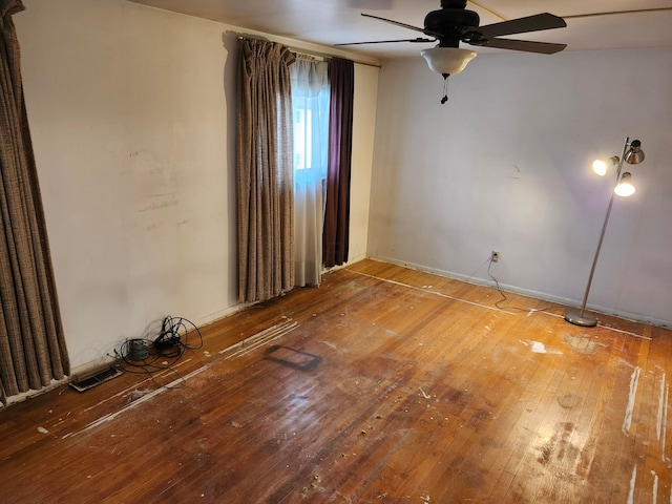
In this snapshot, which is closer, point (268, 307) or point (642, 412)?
point (642, 412)

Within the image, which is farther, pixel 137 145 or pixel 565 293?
pixel 565 293

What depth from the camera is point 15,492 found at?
2.04m

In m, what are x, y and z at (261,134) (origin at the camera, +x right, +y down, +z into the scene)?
(-0.60, -0.94, 3.61)

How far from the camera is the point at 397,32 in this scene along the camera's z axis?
3240 millimetres

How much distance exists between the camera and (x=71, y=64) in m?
2.52

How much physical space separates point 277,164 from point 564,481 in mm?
2967

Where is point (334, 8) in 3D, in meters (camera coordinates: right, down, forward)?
(-0.01, -1.41, 2.60)

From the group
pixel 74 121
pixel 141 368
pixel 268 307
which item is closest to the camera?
pixel 74 121

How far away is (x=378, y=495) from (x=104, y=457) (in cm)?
139

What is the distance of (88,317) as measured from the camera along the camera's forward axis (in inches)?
113

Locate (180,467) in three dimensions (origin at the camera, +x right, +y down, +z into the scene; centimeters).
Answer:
(-78, 107, 223)

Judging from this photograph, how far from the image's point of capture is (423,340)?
11.9 feet

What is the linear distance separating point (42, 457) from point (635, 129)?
484 cm

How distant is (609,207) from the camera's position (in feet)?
12.5

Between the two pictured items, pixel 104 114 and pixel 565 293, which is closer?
pixel 104 114

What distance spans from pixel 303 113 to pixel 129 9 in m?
1.72

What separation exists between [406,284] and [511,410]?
219 centimetres

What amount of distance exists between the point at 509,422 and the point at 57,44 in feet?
11.0

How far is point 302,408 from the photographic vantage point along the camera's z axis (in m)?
2.72

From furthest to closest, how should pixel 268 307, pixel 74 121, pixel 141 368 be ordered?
pixel 268 307
pixel 141 368
pixel 74 121

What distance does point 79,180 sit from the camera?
2.65 m

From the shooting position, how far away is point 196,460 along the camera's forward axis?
228 centimetres
